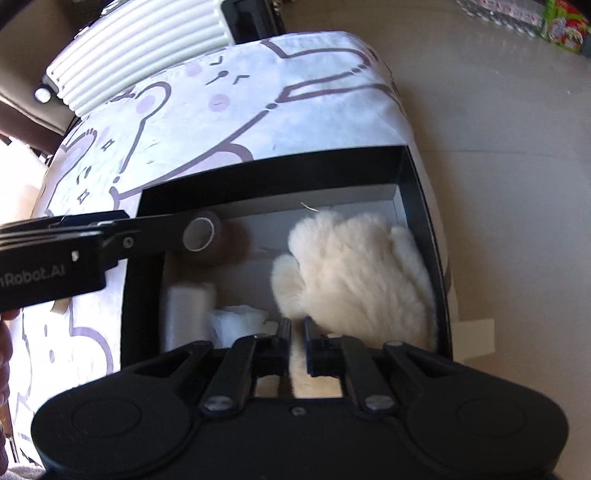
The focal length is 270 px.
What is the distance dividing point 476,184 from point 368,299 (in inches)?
16.15

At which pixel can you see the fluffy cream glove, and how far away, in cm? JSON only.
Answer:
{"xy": [355, 273], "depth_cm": 12.7}

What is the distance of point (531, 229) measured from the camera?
1.136ft

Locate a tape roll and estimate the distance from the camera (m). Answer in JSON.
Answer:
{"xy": [207, 236], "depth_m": 0.211}

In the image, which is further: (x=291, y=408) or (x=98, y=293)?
(x=98, y=293)

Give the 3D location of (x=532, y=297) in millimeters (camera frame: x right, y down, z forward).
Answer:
(363, 66, 315)

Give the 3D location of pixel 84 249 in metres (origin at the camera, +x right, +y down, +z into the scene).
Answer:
(-0.069, -0.002, 0.067)

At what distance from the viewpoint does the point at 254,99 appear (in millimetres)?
299

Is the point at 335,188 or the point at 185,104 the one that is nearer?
the point at 335,188

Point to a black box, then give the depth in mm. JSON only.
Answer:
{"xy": [421, 207], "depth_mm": 147}

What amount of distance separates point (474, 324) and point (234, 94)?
379 millimetres

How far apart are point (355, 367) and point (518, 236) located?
445 mm

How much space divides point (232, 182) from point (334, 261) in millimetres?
107

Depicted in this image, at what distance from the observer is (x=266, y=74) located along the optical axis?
0.316m

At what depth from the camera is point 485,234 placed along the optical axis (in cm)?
36.4

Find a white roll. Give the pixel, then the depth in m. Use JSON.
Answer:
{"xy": [188, 314], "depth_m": 0.180}

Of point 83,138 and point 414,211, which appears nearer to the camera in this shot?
point 414,211

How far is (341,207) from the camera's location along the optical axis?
220mm

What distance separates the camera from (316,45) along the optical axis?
1.058 feet

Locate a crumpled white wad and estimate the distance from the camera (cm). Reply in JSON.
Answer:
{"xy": [236, 321], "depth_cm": 16.8}

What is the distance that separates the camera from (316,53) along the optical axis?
31.6 cm

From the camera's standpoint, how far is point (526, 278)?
1.069 ft
